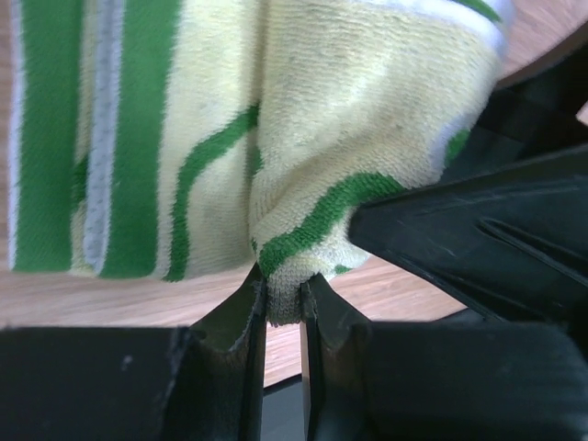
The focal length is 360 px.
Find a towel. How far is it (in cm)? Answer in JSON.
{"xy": [195, 138], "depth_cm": 13.1}
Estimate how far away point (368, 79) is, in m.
0.124
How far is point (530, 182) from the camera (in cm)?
8.8
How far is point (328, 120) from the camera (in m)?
0.127
